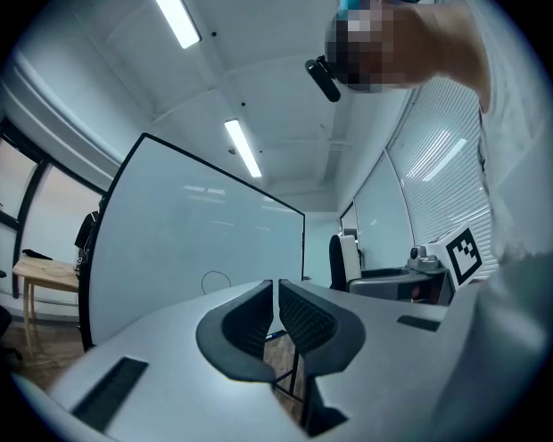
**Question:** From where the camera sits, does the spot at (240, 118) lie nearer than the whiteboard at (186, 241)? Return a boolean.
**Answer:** false

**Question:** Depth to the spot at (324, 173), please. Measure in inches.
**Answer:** around 122.7 in

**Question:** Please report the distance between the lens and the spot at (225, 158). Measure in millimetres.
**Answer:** around 2582 mm

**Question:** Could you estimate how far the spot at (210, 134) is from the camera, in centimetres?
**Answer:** around 196.9 cm

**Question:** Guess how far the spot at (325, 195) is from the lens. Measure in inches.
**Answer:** around 133.6 in

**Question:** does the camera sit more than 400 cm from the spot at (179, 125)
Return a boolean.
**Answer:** false

